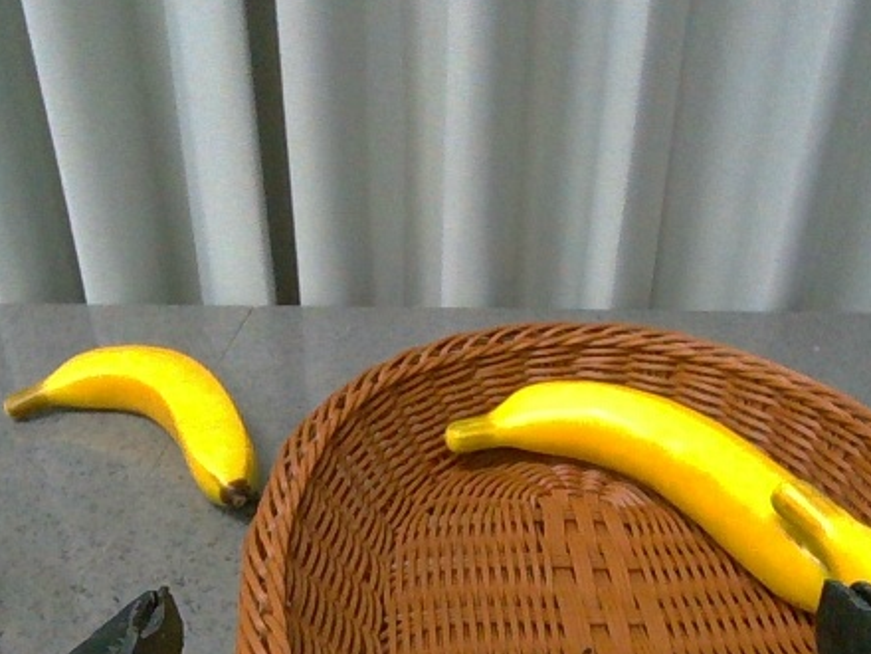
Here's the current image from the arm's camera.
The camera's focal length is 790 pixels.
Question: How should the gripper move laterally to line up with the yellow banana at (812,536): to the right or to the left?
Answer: Right

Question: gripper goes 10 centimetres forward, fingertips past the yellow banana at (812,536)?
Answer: No

